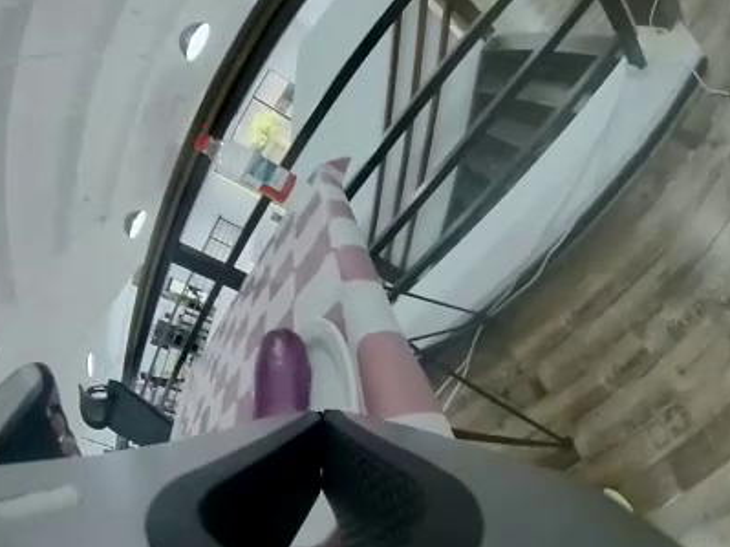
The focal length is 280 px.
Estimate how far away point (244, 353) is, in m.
0.50
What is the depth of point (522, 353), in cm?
77.7
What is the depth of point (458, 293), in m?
0.98
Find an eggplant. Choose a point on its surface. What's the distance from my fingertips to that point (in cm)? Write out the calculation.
Where the fingertips would meet: at (309, 413), depth ≈ 10.7 cm
Eggplant: at (280, 368), depth ≈ 22.4 cm
Ahead = object depth − fingertip depth = 22.4 − 10.7 = 11.7 cm
Right of the fingertips ≈ -3.1 cm
Down from the fingertips ≈ 1.8 cm
Total distance = √(ahead² + right² + down²) = √(11.7² + (-3.1)² + 1.8²) = 12.2 cm
